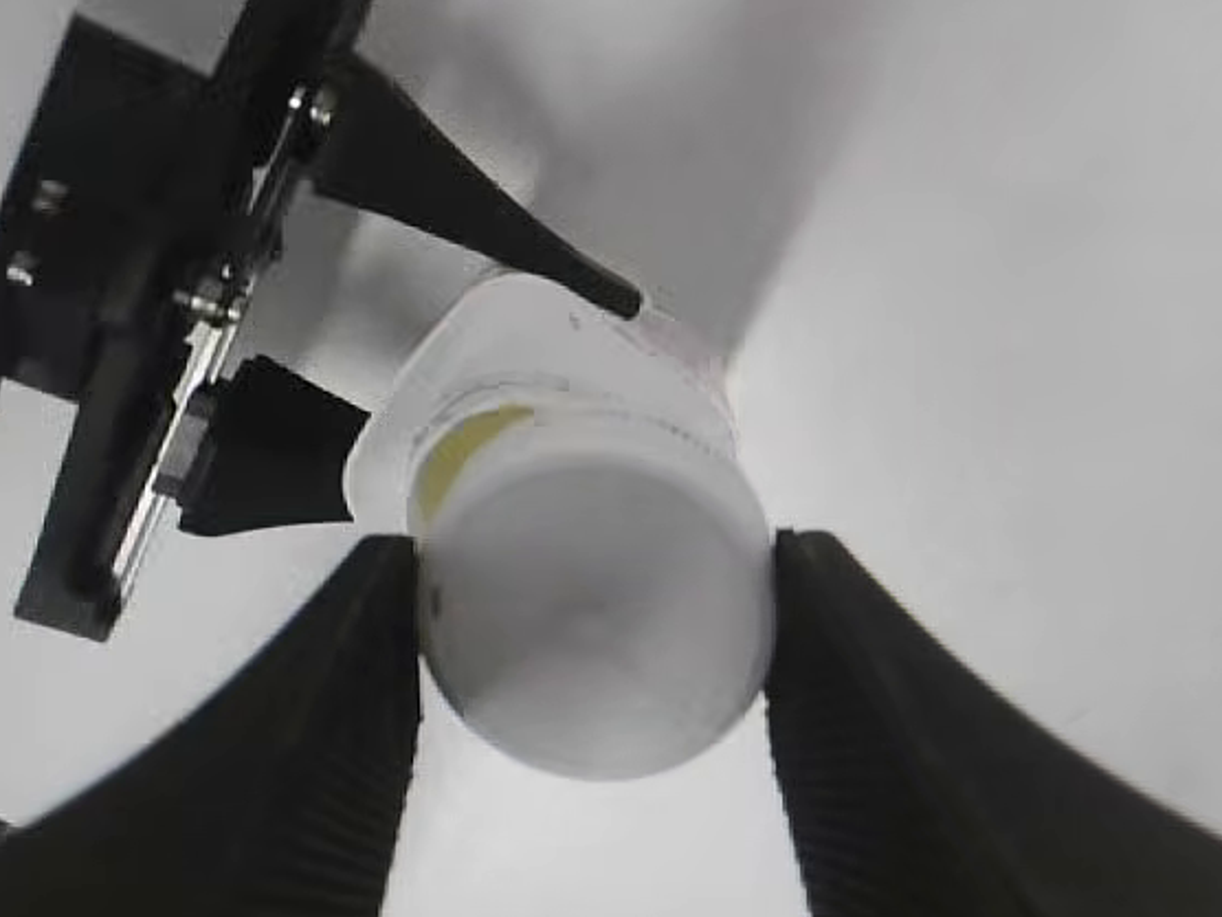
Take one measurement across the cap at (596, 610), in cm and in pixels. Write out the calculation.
Physical size ≈ 4.1 cm
Edges: (596, 412), (596, 777)
Size in pixels = 777 − 412 = 365 px
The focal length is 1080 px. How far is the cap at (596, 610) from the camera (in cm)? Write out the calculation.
Depth = focal length × physical size ÷ size in pixels = 1080 × 4.1 ÷ 365 = 12.1 cm
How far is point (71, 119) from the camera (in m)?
0.18
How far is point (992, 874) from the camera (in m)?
0.06
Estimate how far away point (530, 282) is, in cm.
17.9
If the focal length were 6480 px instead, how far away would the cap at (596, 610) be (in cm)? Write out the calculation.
Depth = focal length × physical size ÷ size in pixels = 6480 × 4.1 ÷ 365 = 72.8 cm
